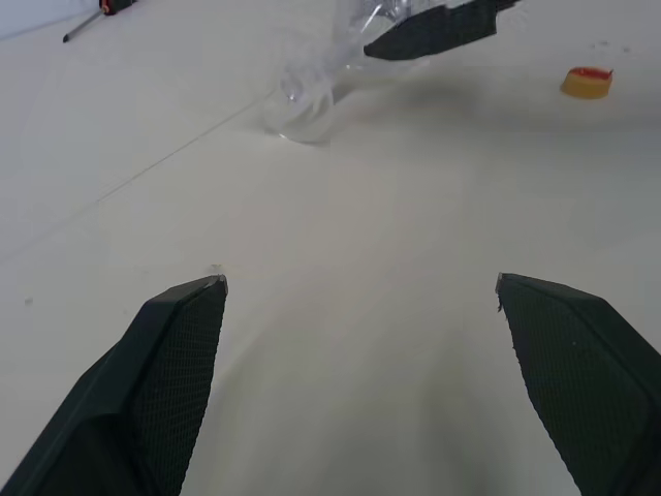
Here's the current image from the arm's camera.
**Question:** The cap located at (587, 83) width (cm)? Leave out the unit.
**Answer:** 2.2

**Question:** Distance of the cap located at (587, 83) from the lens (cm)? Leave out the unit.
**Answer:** 29.1

